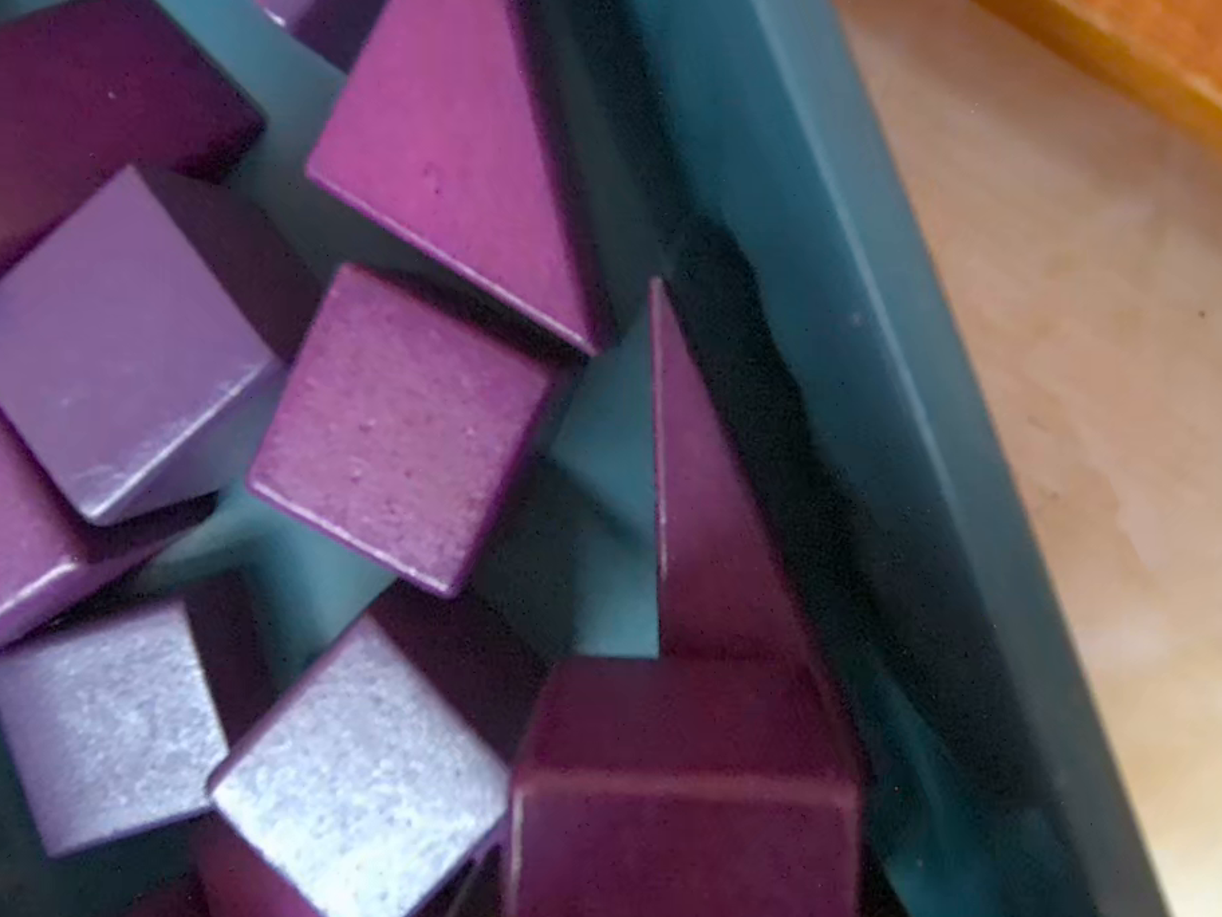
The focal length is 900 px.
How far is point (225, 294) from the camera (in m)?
0.110
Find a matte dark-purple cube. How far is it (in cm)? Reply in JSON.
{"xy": [136, 334], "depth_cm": 11.0}
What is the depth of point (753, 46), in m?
0.066
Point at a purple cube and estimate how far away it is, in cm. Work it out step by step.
Position in the image: (689, 798)
Endpoints: (505, 898), (855, 911)
Size in pixels = sqrt((855 - 505)**2 + (911 - 898)**2) = 350 px
Physical size ~ 2.9 cm
Depth = focal length * physical size / size in pixels = 900 * 2.9 / 350 = 7.5 cm
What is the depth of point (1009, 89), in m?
0.136
